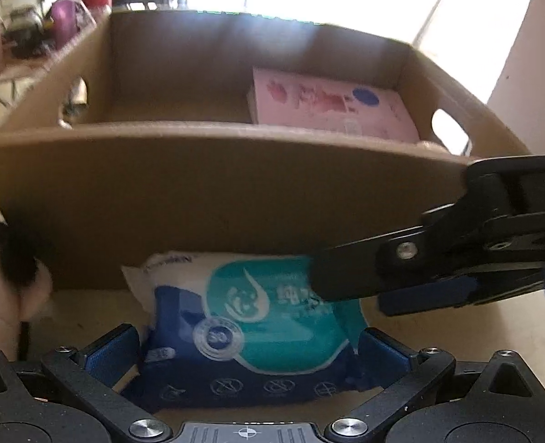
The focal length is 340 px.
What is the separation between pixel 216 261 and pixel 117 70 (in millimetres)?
270

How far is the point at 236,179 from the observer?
13.7 cm

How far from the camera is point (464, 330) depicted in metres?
0.21

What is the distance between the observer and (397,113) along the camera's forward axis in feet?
1.19

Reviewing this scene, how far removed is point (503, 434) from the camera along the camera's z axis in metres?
0.05

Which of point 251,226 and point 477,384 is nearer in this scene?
point 477,384

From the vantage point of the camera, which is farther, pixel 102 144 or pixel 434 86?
pixel 434 86

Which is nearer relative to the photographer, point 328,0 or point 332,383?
point 332,383

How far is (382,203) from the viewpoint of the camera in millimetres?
158

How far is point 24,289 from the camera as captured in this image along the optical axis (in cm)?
11.9

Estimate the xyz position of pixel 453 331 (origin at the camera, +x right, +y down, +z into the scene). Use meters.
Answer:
(0.131, 0.076, 0.211)

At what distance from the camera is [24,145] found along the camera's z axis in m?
0.10

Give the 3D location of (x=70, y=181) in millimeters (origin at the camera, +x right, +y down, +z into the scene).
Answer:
(-82, -18, 122)

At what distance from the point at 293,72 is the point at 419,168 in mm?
251

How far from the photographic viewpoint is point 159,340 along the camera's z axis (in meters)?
0.12

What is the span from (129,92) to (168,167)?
26.2cm

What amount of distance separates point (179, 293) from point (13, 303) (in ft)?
0.24

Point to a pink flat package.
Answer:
(335, 103)

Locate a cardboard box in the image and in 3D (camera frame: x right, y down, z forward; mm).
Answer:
[202,186], at (-28, -15, 137)
